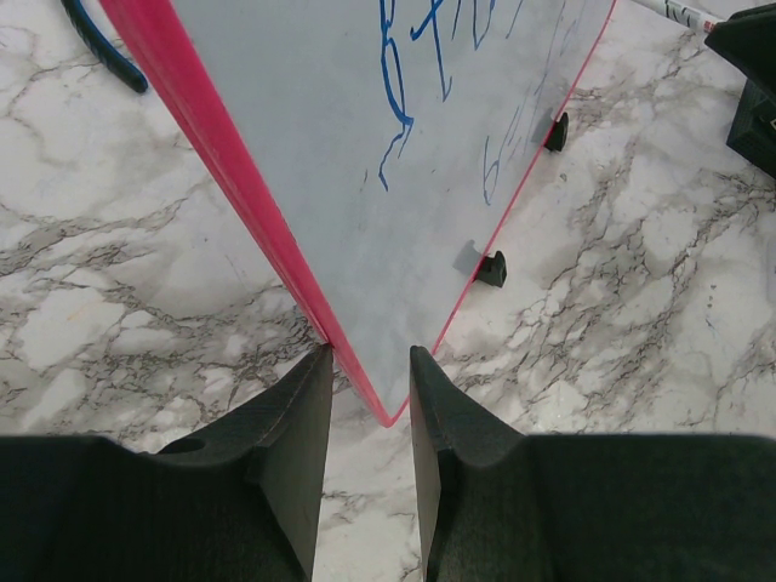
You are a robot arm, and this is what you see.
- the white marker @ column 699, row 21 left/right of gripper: right
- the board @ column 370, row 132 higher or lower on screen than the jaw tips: higher
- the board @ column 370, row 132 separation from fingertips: 7 cm
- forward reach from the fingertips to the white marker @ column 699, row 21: 24 cm
